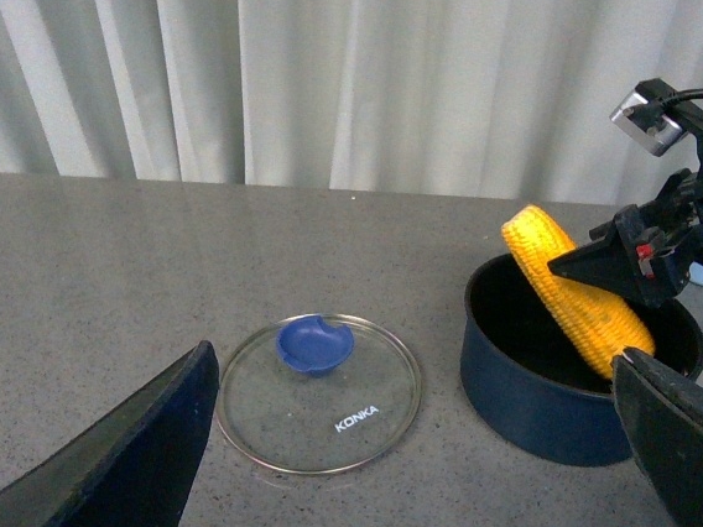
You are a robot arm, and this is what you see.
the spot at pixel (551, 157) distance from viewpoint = 69.9 cm
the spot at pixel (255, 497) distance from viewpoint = 33.2 cm
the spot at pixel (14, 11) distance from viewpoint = 63.7 cm
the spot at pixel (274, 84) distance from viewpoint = 66.2 cm
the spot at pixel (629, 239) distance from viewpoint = 29.1 cm
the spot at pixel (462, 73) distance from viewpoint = 62.7 cm
